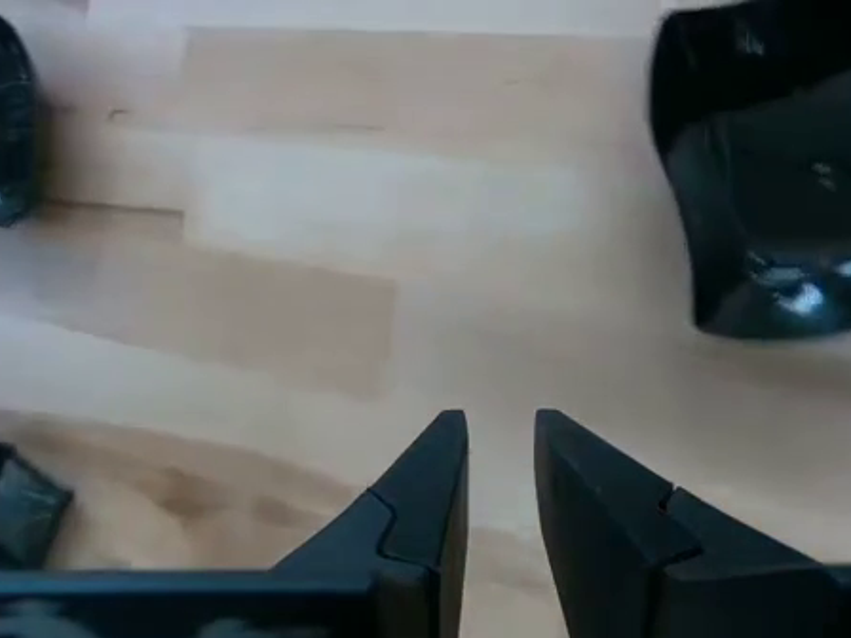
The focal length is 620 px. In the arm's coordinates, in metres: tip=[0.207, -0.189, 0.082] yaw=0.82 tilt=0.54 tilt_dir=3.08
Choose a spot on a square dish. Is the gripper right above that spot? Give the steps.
Square dish: at (810, 190)
Going straight down, the gripper lands at: (593, 410)
Gap right in the picture: about 0.059 m
Gap up in the picture: about 0.060 m
Picture right, in the arm's axes = (cos(yaw), sin(yaw)) = (cos(0.82), sin(0.82)) = (0.682, 0.731)
Picture up, in the arm's axes = (-sin(yaw), cos(yaw)) = (-0.731, 0.682)
Move = gap right * picture right + gap up * picture up = 0.059 * (0.682, 0.731) + 0.060 * (-0.731, 0.682) = (-0.004, 0.084) m
New position = tip + move = (0.207, -0.189) + (-0.004, 0.084) = (0.203, -0.105) m
Distance to move = sqrt((-0.004)^2 + 0.084^2) = 0.084 m
Lined up (within 0.02 m)? 0.084 >= 0.02, so no
